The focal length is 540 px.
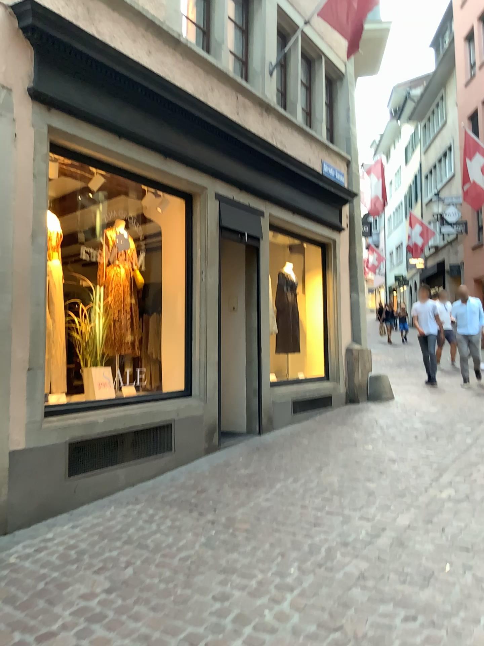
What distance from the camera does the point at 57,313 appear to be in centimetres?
448

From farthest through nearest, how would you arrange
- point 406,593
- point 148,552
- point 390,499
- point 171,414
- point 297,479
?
point 171,414 > point 297,479 > point 390,499 > point 148,552 > point 406,593

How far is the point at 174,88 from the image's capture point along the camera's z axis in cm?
466

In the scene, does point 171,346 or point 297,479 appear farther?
point 171,346

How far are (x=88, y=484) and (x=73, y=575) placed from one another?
1.19 meters

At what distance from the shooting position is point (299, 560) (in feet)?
9.47

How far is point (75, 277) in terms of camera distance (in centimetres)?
472

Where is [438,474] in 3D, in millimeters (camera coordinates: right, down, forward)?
(1588, 1272, 4324)

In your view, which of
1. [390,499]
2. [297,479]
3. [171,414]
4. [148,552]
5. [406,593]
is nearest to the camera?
[406,593]

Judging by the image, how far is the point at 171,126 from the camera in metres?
4.72

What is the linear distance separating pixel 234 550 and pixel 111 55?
3.50 meters

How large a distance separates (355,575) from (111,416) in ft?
7.29

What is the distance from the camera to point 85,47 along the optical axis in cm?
381

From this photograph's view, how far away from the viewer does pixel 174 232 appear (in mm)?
4816

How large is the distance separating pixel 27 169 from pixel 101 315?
156cm

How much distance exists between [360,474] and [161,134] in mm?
3317

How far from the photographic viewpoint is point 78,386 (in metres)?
4.52

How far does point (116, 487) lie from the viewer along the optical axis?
415 centimetres

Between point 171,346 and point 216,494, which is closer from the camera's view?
point 216,494

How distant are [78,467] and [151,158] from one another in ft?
8.28

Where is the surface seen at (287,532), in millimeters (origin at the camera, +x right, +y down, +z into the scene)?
(283, 1319, 3281)

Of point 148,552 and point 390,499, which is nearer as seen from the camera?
point 148,552

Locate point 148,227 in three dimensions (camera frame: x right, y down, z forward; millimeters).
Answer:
(-822, -791, 4793)
